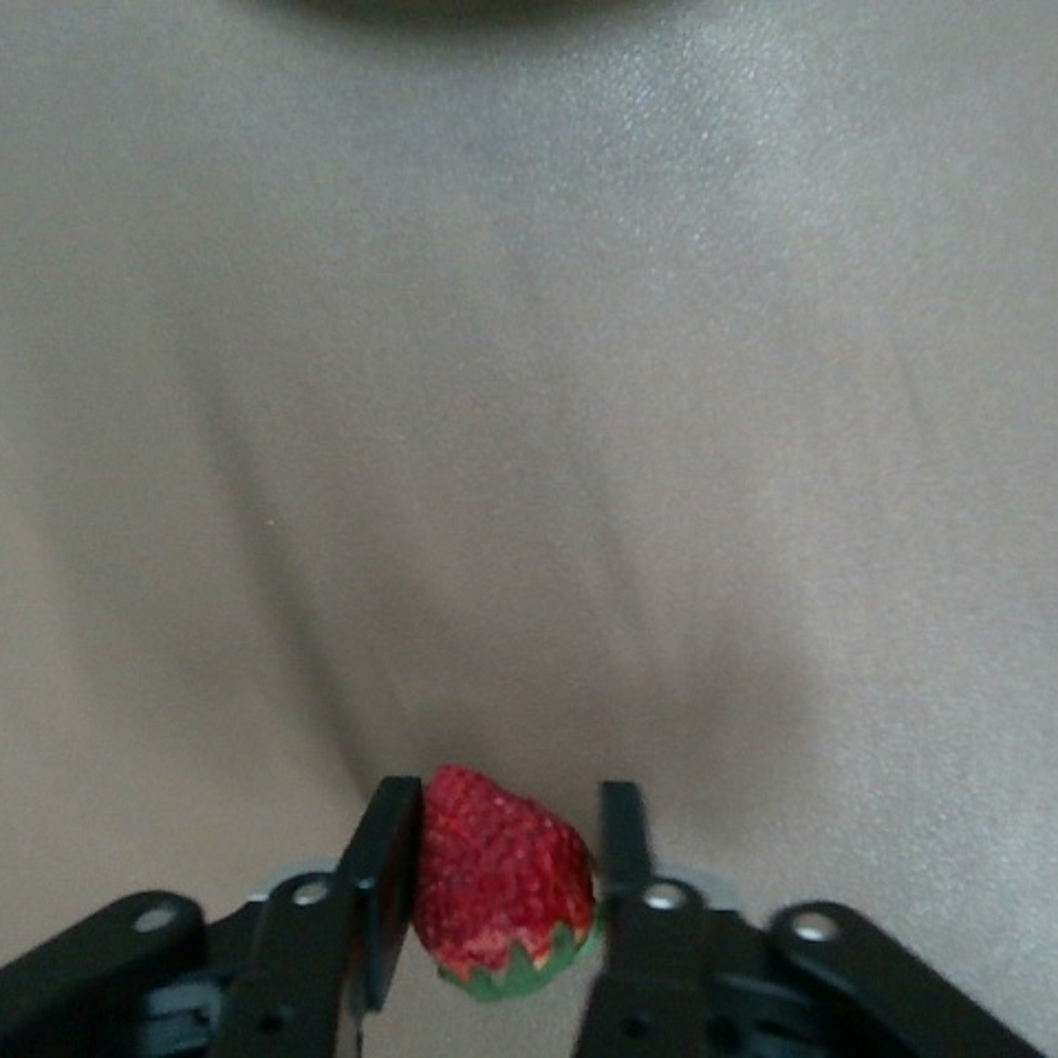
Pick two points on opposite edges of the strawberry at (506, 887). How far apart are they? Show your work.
True size ≈ 2.9 cm
Endpoints: (499, 983), (513, 794)
Size in the image = sqrt((513 - 499)^2 + (983 - 794)^2) = 190 px
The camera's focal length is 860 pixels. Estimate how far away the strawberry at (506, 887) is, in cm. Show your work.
Distance from the camera = focal length * true size / size in the image = 860 * 2.9 / 190 = 13.1 cm
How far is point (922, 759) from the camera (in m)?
0.146
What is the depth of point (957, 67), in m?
0.139
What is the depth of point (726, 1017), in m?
0.107
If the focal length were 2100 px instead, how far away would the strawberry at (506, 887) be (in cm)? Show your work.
Distance from the camera = focal length * true size / size in the image = 2100 * 2.9 / 190 = 32.1 cm
